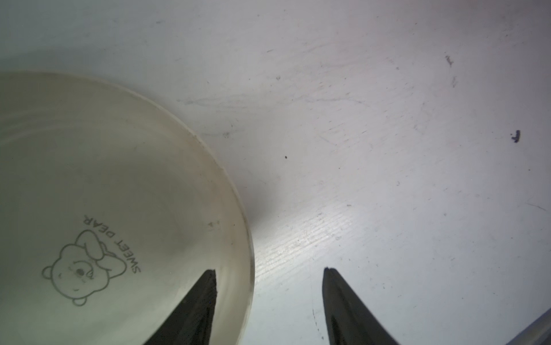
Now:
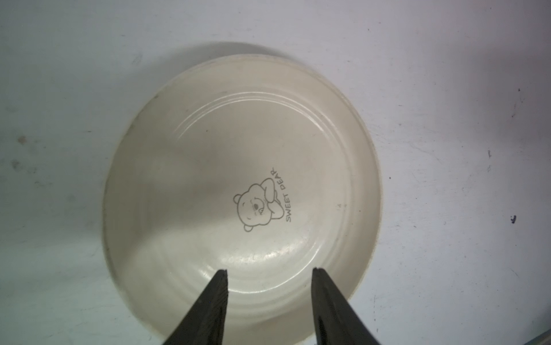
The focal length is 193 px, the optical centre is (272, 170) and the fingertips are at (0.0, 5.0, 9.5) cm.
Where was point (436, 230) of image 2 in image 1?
[386, 198]
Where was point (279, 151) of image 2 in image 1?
[86, 190]
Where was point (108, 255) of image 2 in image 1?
out of view
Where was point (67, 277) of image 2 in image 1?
out of view
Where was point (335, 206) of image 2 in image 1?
[206, 227]
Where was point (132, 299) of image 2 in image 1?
out of view
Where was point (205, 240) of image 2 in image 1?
[24, 335]
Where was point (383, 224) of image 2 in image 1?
[295, 220]
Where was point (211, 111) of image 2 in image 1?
out of view
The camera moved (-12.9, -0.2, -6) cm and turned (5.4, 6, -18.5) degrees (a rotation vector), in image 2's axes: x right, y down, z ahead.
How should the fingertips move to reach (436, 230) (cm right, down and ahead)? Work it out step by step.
Same point in image 1: (386, 198)
Lens distortion: small
With the camera's turn undone = (386, 198) rotated by (-5.4, -6, 18.5) degrees = (346, 246)
Parallax in x = 346 - 436 = -90 px
Pixels from centre = 346 - 272 = 74 px
Depth = (focal length · move right - pixels from centre · move ahead) / parallax = (193 · (-12.9) - 74 · (-6)) / (-90) = (-2489.7 - (-444)) / (-90) = -2045.7 / (-90) = 22.7 cm
Right of the camera ≈ 19.3 cm
Down from the camera ≈ 6.7 cm
Offset = (right, down, depth) - fingertips = (19.3, 6.7, 22.7) - (0.0, 5.0, 9.5) = (19.3, 1.7, 13.2) cm
Is that point where the fingertips would close? no
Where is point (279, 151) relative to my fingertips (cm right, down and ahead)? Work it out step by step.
Same point in image 1: (86, 190)
Lens distortion: small
With the camera's turn undone = (86, 190) rotated by (-5.4, -6, 18.5) degrees = (44, 141)
Parallax in x = 44 - 279 = -235 px
Pixels from centre = 44 - 272 = -228 px
Depth = (focal length · move right - pixels from centre · move ahead) / parallax = (193 · (-12.9) - (-228) · (-6)) / (-235) = (-2489.7 - 1368) / (-235) = -3857.7 / (-235) = 16.4 cm
Right of the camera = (x - centre x) · depth / focal length = (279 - 272) · 16.4 / 193 = 0.6 cm
Down from the camera = (y - centre y) · depth / focal length = (151 - 170) · 16.4 / 193 = -1.6 cm
Offset = (right, down, depth) - fingertips = (0.6, -1.6, 16.4) - (0.0, 5.0, 9.5) = (0.6, -6.6, 6.9) cm
Is that point where the fingertips would close? no
